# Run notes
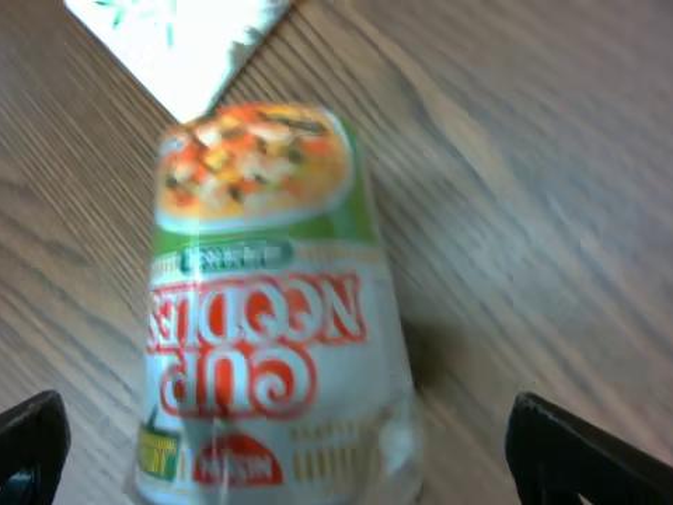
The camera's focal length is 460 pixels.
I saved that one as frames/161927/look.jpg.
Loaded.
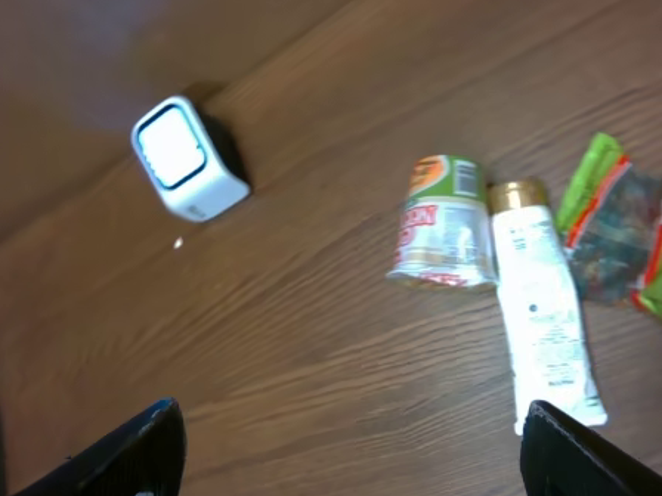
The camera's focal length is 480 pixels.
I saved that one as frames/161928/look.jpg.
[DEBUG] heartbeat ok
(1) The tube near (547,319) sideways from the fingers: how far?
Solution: 15.9 cm right.
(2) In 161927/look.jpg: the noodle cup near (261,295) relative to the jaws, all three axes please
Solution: 0.6 cm left; 1.4 cm up; 2.6 cm forward.
